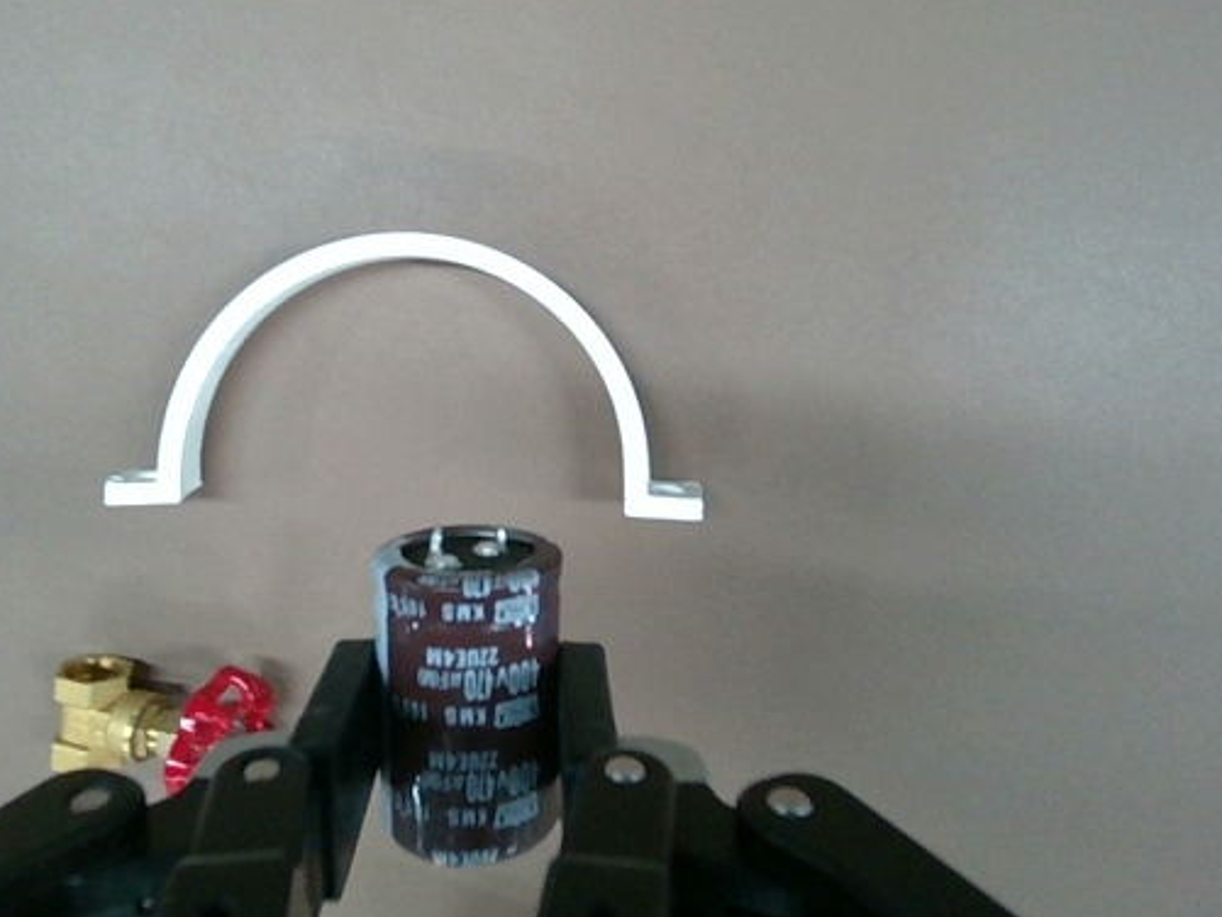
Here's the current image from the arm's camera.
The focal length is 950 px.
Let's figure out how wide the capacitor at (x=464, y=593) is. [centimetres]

Approx. 2.5 cm

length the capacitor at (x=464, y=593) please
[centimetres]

Approx. 5.2 cm

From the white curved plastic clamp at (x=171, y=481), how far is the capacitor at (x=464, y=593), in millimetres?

Approx. 204 mm

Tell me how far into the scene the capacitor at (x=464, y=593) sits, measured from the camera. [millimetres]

Approx. 137 mm

